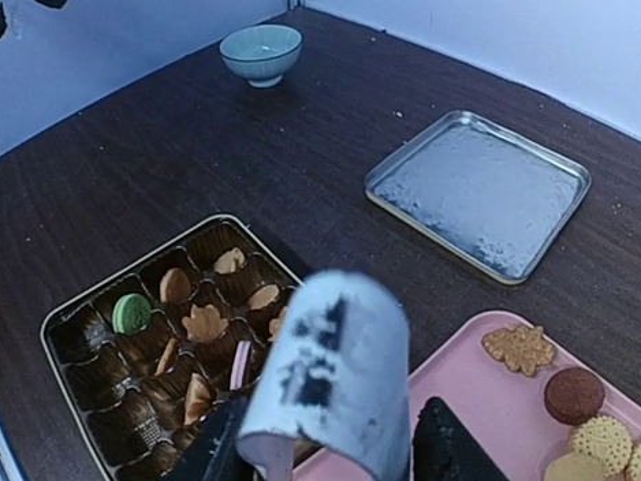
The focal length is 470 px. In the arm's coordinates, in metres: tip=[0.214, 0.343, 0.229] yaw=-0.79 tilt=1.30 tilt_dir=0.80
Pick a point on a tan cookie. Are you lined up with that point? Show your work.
Tan cookie: pixel (520, 346)
Going straight down, the gripper lands at: (332, 420)
Gap right in the picture ≈ 0.127 m
Gap up in the picture ≈ 0.118 m
Picture right, in the arm's axes = (cos(yaw), sin(yaw)) = (cos(-0.79), sin(-0.79)) = (0.704, -0.710)
Picture up, in the arm's axes = (-sin(yaw), cos(yaw)) = (0.710, 0.704)
Move = gap right × picture right + gap up × picture up = 0.127 × (0.704, -0.710) + 0.118 × (0.710, 0.704) = (0.173, -0.007) m
New position = tip + move = (0.214, 0.343) + (0.173, -0.007) = (0.387, 0.336) m
Length of the move = √(0.173² + (-0.007)²) = 0.173 m
Lined up (within 0.02 m)? 0.173 ≥ 0.02, so no
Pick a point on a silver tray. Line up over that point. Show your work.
Silver tray: pixel (477, 187)
Going straight down, the gripper lands at: (332, 420)
Gap right in the picture ≈ 0.137 m
Gap up in the picture ≈ 0.300 m
Picture right, in the arm's axes = (cos(yaw), sin(yaw)) = (cos(-0.79), sin(-0.79)) = (0.704, -0.710)
Picture up, in the arm's axes = (-sin(yaw), cos(yaw)) = (0.710, 0.704)
Move = gap right × picture right + gap up × picture up = 0.137 × (0.704, -0.710) + 0.300 × (0.710, 0.704) = (0.309, 0.114) m
New position = tip + move = (0.214, 0.343) + (0.309, 0.114) = (0.523, 0.457) m
Length of the move = √(0.309² + 0.114²) = 0.329 m
Lined up before moving (within 0.02 m)? 0.329 ≥ 0.02, so no
